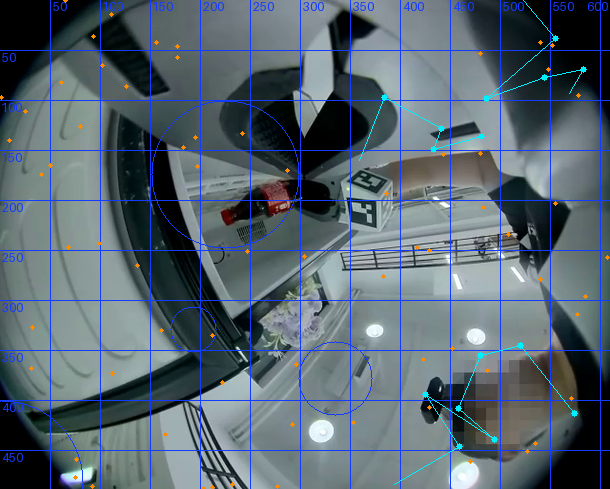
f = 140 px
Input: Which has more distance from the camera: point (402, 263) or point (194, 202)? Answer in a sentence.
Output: It would be point (402, 263).
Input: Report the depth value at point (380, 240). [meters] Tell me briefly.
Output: 3.97 m, roughly.
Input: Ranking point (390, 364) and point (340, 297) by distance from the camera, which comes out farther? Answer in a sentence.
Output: I'd go with point (340, 297).
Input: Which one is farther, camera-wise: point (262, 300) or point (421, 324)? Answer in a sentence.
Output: Point (421, 324) is more distant.
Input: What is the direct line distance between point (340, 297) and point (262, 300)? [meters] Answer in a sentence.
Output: It's about 5.34 m.
